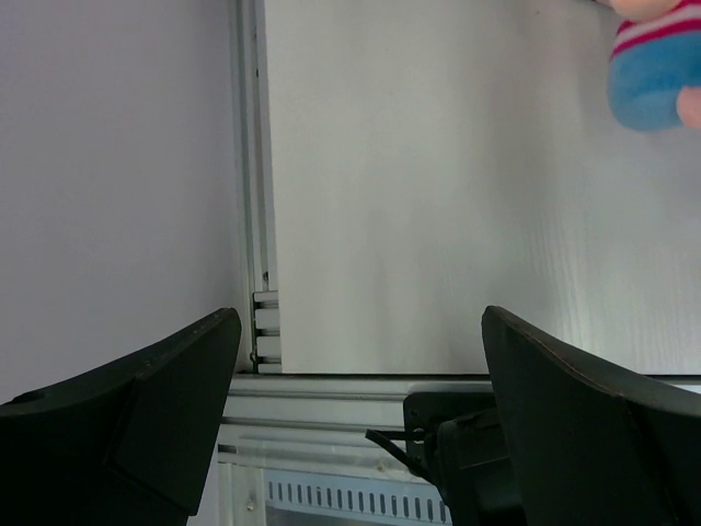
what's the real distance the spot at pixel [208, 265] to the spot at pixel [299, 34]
26.3 cm
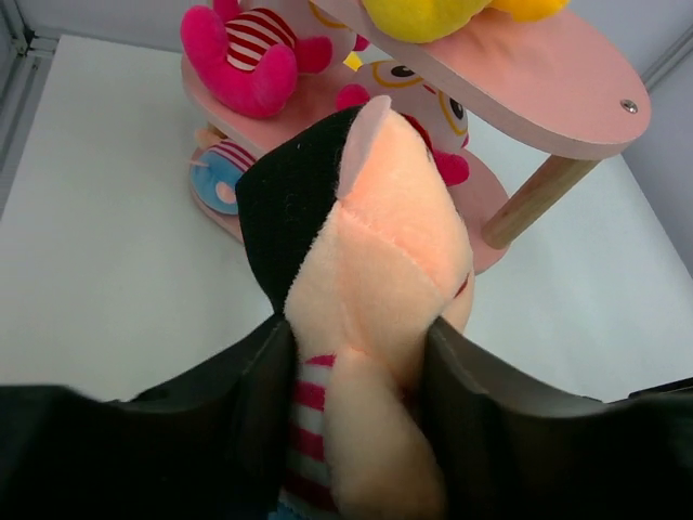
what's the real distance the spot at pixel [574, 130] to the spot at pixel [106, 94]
63.9 cm
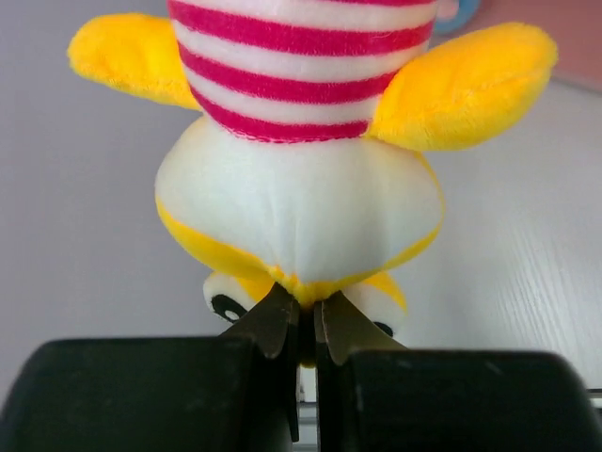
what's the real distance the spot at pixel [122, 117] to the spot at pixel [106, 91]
2.9 cm
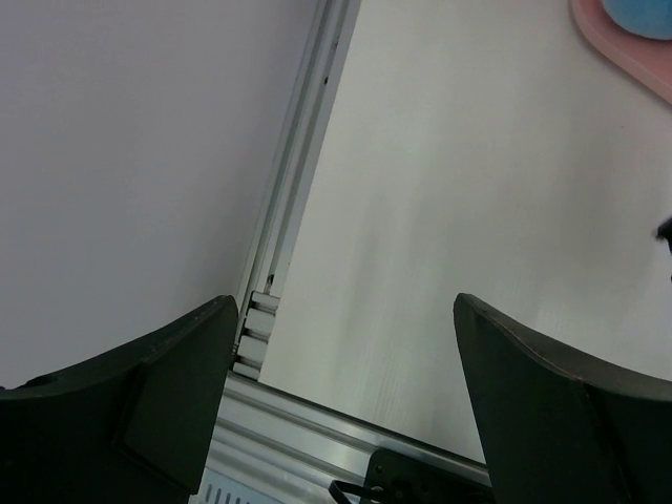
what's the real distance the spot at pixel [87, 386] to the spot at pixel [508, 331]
9.2 cm
